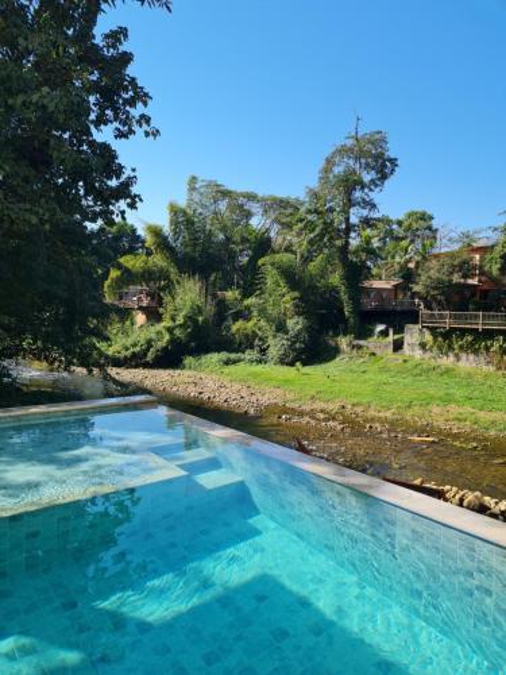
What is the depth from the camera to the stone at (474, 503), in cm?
629.7
